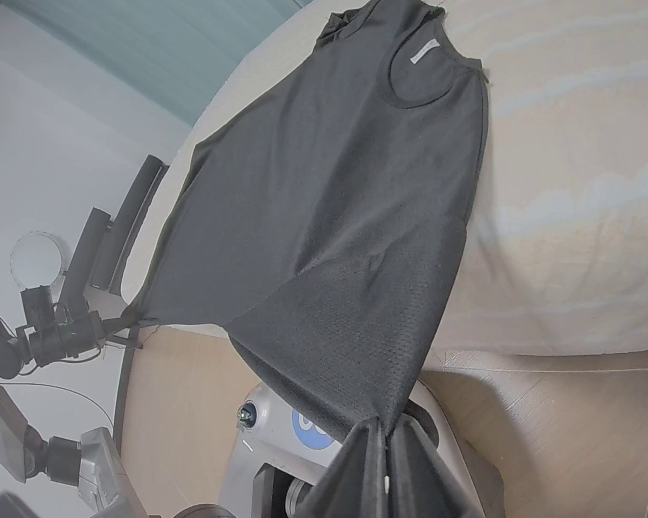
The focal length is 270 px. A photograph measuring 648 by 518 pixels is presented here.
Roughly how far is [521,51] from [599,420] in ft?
1.683

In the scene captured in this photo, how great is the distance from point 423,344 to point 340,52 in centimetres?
39.5

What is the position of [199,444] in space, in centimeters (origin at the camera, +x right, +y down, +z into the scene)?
(-58.9, 79.8, 104.2)

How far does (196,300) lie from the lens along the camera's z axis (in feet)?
1.127

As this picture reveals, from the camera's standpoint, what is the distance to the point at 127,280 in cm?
83.7

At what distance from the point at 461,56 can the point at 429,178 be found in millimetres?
125

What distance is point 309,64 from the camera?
0.392 m

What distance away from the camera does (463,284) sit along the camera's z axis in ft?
0.502

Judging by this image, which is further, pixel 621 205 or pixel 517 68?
pixel 517 68

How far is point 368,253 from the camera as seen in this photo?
6.28 inches

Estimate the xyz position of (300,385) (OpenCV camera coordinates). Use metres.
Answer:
(-0.014, 0.064, 0.133)

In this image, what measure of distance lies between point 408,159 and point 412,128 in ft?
0.095

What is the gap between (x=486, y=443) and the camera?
36.3cm

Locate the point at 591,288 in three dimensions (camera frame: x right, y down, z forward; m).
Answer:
(0.142, 0.014, 0.103)

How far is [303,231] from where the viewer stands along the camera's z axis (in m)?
0.218

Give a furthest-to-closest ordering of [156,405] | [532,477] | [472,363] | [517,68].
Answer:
[156,405] > [472,363] > [532,477] > [517,68]

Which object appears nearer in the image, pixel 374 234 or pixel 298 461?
pixel 374 234

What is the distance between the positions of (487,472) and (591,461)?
187 millimetres

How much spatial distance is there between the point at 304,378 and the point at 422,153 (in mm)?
149

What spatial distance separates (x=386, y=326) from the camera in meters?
0.116

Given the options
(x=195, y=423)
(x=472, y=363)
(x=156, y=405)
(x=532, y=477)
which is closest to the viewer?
(x=532, y=477)

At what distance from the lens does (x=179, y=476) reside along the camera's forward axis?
108.8 centimetres

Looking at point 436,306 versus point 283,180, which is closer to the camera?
point 436,306
